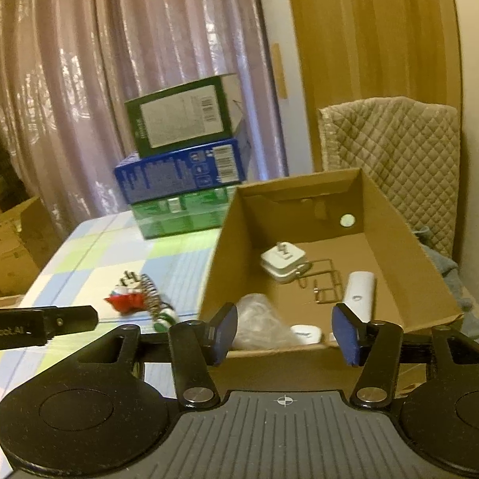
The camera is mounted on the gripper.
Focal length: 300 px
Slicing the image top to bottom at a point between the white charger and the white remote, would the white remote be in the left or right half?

right

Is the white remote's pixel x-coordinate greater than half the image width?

yes

